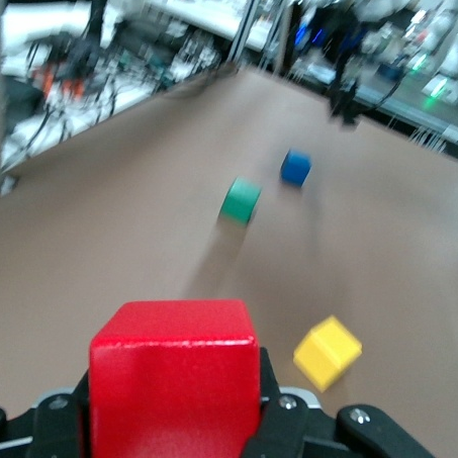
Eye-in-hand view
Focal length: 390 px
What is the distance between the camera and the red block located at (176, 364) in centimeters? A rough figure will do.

11

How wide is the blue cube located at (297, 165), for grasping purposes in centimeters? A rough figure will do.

6

